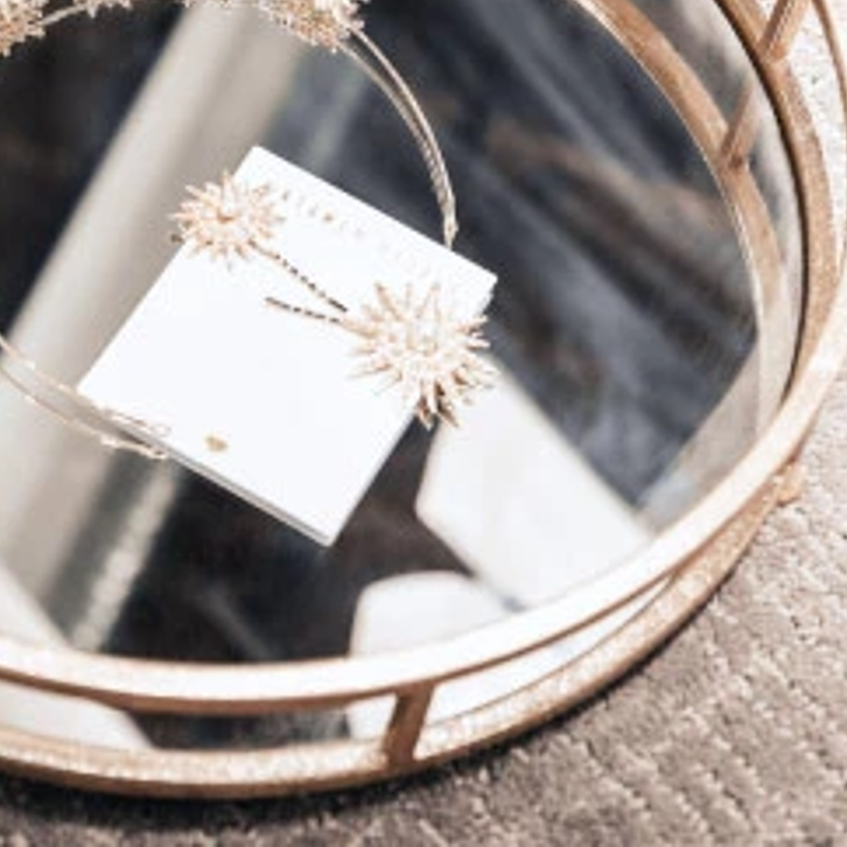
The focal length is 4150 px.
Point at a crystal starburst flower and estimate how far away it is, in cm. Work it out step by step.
Position in the image: (421, 348)
Edges: (365, 302), (474, 393)
Apparent span = sqrt((474 - 365)^2 + (393 - 302)^2) = 142 px
Actual span: about 3.3 cm
Depth = focal length * actual span / apparent span = 4150 * 3.3 / 142 = 96.4 cm
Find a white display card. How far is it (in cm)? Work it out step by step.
Position in the image: (278, 358)
Edges: (190, 467), (386, 215)
Apparent span = sqrt((386 - 190)^2 + (467 - 215)^2) = 319 px
Actual span: about 7.3 cm
Depth = focal length * actual span / apparent span = 4150 * 7.3 / 319 = 95.0 cm
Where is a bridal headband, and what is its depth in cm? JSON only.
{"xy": [204, 218], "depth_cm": 96.8}
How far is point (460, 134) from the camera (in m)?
0.999
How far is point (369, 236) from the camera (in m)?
0.973
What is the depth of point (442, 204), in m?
0.985
